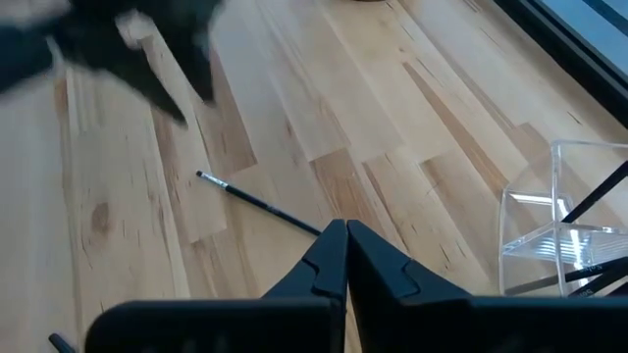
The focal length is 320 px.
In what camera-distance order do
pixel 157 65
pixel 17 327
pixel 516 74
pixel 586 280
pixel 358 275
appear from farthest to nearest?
pixel 157 65
pixel 516 74
pixel 17 327
pixel 586 280
pixel 358 275

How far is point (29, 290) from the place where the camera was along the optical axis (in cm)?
27.0

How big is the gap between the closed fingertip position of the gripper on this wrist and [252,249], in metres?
0.179

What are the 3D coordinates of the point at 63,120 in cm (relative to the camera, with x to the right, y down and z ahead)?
(-28.2, -6.3, 34.7)

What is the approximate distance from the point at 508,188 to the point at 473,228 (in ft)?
0.165

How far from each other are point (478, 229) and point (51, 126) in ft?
1.455

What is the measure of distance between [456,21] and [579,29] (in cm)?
11.9

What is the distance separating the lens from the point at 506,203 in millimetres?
268

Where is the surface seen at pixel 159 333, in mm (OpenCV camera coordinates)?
(-18, 17, 35)

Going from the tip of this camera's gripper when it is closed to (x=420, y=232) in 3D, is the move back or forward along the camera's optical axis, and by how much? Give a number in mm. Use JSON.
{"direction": "forward", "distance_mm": 155}

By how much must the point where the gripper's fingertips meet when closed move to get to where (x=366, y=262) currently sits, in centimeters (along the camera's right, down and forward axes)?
(0.1, 0.2, -3.1)

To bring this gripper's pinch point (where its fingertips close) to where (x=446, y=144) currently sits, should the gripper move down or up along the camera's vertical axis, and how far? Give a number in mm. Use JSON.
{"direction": "up", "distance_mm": 49}

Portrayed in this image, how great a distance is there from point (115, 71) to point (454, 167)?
0.266 m

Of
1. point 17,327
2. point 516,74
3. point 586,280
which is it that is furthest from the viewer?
point 516,74

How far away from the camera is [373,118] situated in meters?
0.315

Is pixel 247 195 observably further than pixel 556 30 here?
No

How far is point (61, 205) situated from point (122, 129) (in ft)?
0.303

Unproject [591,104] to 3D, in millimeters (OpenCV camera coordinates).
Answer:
(259, -70, 301)

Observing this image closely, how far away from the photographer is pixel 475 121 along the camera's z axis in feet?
0.996

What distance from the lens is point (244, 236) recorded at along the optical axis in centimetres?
27.5

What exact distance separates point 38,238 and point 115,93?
0.550 feet

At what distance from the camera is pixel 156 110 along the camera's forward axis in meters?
0.342

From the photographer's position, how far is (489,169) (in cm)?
28.2

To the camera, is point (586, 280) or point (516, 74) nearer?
point (586, 280)

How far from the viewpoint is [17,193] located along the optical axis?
312mm

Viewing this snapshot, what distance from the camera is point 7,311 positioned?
0.868 ft

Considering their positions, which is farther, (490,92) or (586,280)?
(490,92)
